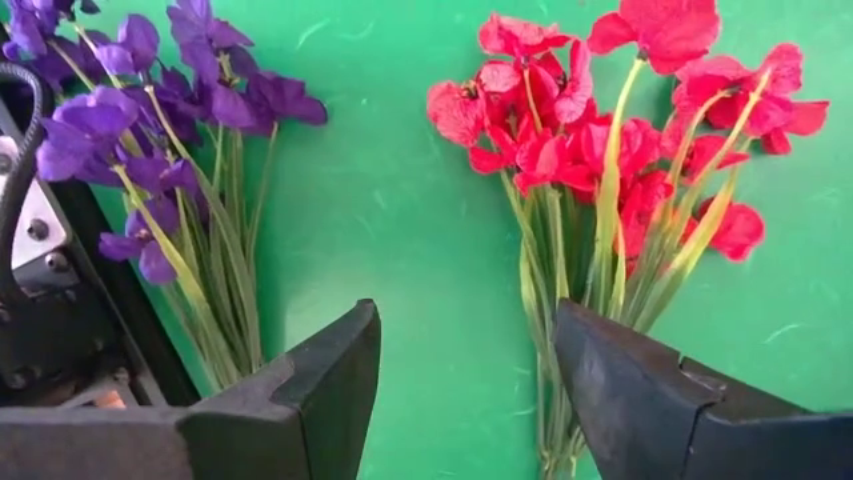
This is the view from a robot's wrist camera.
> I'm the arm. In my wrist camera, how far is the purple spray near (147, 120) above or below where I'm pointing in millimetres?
up 44
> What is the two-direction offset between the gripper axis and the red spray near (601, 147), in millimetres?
right 51, up 36
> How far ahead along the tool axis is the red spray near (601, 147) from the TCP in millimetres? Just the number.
59
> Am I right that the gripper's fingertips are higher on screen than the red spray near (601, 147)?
no
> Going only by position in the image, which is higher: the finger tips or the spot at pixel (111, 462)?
the finger tips
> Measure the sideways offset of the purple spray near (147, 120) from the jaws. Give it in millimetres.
left 117
